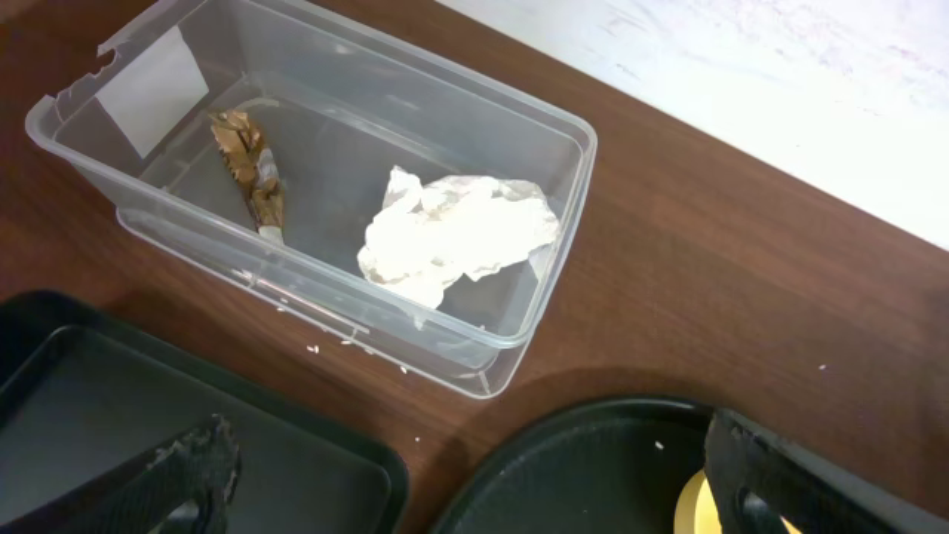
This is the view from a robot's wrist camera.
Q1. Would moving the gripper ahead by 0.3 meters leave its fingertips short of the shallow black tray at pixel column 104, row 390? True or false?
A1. false

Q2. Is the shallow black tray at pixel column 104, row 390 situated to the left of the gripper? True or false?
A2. true

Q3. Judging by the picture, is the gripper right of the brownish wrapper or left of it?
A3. right

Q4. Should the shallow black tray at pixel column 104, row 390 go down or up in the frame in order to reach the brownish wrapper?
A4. up

